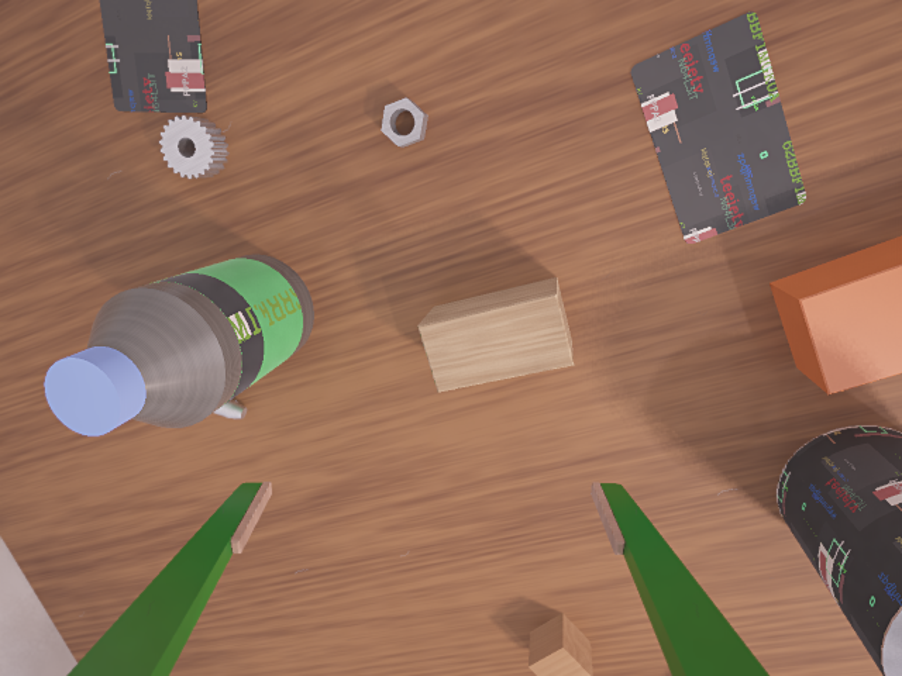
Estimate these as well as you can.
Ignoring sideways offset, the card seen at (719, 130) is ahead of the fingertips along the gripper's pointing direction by 12.7 centimetres.
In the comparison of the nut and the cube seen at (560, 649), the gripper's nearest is the nut.
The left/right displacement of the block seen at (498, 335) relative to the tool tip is 2.7 centimetres to the right.
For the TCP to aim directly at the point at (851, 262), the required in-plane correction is 18.3 centimetres to the right and 4.6 centimetres up.
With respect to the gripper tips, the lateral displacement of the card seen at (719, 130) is 12.6 centimetres to the right.
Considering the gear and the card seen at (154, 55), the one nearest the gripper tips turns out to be the gear.
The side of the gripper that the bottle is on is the left.
